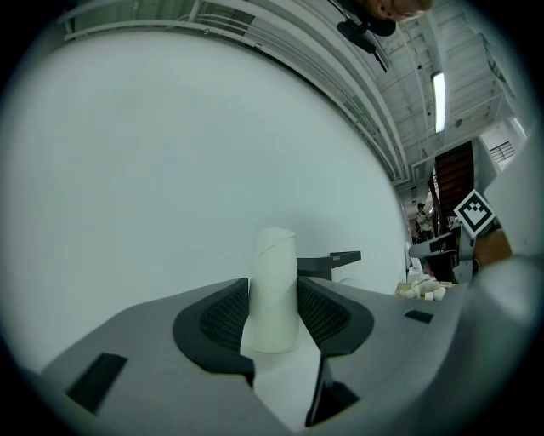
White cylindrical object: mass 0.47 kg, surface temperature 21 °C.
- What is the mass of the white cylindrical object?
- Its mass is 0.47 kg.
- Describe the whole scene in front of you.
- A gripper with grey arms and black fingertips holds a white, roughly cylindrical object in front of a large, plain white surface. A strip light and pale beams are visible overhead in what looks like a big indoor space. Over on the right there is a black-and-white square marker, with some clutter behind it.
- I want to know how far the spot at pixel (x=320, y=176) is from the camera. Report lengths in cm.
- 43 centimetres
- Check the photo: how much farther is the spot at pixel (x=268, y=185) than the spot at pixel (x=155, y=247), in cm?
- 14 centimetres
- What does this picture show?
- It shows a wide-angle view of a gripper holding a white cylindrical object against a broad white surface.
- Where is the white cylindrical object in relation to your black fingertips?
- It is between the two black fingertips.
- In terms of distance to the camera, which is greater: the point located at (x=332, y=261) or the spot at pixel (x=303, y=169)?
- the spot at pixel (x=303, y=169)
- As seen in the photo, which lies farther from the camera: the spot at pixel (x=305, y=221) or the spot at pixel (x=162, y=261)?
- the spot at pixel (x=305, y=221)
